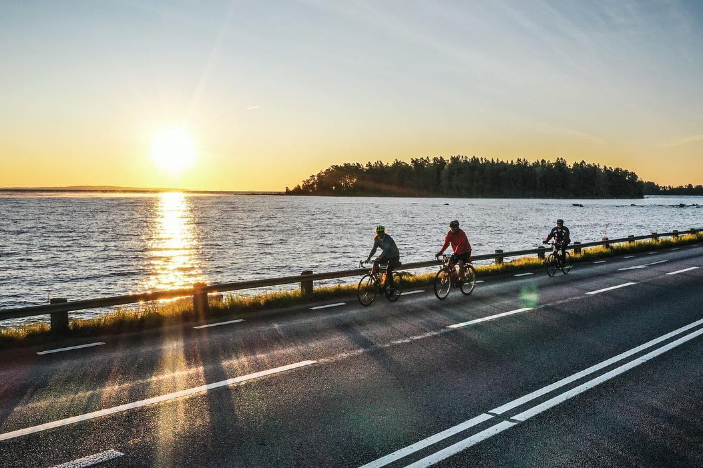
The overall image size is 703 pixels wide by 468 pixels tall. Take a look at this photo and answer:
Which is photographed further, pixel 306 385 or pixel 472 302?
pixel 472 302

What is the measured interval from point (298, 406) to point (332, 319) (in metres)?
5.75

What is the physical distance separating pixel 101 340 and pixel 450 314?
7696mm

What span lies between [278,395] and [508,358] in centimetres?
403

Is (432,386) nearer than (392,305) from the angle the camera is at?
Yes

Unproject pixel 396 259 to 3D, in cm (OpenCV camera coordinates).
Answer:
(125, 70, 1491)

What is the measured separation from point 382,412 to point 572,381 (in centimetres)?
310

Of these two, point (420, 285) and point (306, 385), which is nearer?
point (306, 385)

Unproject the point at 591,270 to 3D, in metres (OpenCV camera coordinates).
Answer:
(9.82, 1.48, 22.19)

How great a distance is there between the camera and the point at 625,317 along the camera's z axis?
1248 centimetres

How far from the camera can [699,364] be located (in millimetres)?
8876

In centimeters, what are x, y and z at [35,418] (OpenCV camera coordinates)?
(-376, 219, 647)

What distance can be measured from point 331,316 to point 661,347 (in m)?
6.82

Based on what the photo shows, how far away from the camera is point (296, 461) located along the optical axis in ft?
17.6

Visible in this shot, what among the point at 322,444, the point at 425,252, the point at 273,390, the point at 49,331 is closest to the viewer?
the point at 322,444

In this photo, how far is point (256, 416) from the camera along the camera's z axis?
6537 millimetres

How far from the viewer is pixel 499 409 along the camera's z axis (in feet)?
22.3

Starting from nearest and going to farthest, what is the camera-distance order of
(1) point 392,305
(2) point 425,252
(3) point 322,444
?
1. (3) point 322,444
2. (1) point 392,305
3. (2) point 425,252

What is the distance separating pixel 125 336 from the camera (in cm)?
1110

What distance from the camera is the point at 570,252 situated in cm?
2955

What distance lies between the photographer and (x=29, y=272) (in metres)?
35.3

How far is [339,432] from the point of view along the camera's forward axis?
19.7 ft

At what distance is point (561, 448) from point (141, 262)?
42.2m
